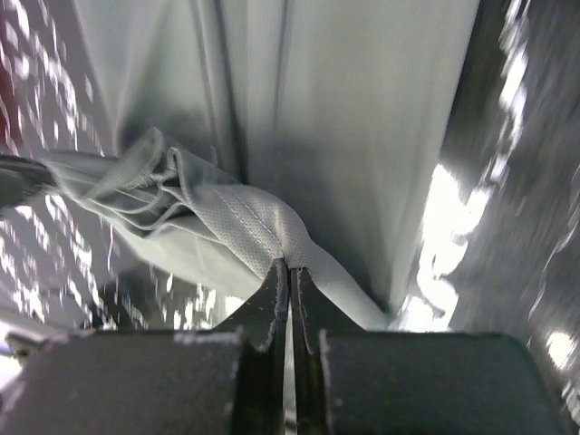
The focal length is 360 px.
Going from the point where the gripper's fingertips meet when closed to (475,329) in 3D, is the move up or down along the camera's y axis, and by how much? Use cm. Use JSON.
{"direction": "down", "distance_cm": 5.0}

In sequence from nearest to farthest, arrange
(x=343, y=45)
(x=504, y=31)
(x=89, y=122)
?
(x=504, y=31)
(x=343, y=45)
(x=89, y=122)

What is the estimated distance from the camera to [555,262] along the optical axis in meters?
0.19

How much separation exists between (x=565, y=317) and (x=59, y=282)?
0.46 m

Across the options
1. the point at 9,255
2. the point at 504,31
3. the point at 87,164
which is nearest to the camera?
the point at 504,31

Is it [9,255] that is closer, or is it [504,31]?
[504,31]

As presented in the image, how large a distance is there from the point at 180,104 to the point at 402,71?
13.6cm

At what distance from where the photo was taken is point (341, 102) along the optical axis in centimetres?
18.7

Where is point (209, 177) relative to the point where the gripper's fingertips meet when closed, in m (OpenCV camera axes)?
(-0.042, -0.042, 0.034)

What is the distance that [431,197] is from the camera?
19.6 cm

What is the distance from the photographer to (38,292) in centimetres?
42.5

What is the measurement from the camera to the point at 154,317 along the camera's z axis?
0.36m

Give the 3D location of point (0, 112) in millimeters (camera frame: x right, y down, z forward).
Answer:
(-246, -91, 295)

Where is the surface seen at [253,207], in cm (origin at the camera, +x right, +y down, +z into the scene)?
(-1.9, -0.7, 16.6)

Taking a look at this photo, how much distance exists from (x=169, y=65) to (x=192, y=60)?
0.061ft

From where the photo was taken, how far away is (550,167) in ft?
0.55

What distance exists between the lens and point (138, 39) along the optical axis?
0.21 m

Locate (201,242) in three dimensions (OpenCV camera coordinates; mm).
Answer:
(-50, 11, 192)

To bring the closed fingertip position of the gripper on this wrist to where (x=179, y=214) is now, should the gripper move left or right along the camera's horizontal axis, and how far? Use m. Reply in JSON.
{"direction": "left", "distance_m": 0.060}

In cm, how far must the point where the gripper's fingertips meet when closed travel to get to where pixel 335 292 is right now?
4.6

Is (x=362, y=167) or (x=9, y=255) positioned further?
(x=9, y=255)

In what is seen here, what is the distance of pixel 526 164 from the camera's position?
172 mm

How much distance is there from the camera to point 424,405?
0.098 ft

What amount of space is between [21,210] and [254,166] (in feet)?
0.93

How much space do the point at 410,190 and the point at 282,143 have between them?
79 millimetres

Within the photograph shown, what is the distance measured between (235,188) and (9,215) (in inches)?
13.03
